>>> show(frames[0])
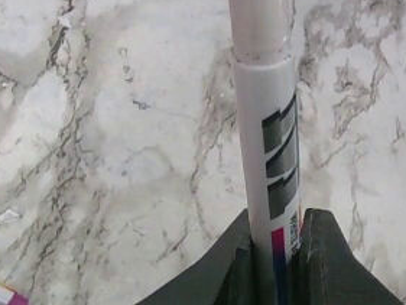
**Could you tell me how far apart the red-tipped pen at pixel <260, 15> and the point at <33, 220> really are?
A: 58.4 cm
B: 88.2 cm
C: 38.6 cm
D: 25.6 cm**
D

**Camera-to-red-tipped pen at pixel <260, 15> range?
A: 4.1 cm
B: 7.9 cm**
B

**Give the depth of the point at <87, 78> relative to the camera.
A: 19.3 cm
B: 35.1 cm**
B

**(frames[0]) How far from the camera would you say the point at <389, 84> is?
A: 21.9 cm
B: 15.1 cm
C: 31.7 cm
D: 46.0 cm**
D

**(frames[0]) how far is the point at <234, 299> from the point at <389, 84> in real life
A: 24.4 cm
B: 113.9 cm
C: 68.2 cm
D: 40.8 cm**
D

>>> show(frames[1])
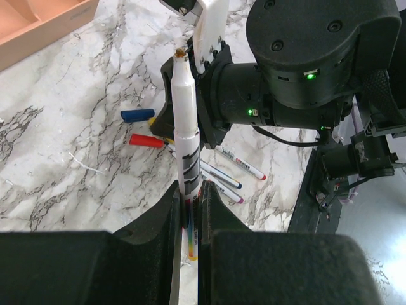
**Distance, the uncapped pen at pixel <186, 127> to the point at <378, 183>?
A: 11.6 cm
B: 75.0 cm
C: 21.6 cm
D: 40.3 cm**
B

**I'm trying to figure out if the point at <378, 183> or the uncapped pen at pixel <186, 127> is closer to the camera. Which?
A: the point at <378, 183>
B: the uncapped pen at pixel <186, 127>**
B

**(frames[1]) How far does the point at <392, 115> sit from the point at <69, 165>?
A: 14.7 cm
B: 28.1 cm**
B

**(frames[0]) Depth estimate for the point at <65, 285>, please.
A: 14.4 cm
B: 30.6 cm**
B

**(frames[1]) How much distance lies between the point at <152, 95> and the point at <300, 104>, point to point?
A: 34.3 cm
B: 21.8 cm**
B

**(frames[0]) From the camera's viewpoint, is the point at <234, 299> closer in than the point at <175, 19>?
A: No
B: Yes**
B

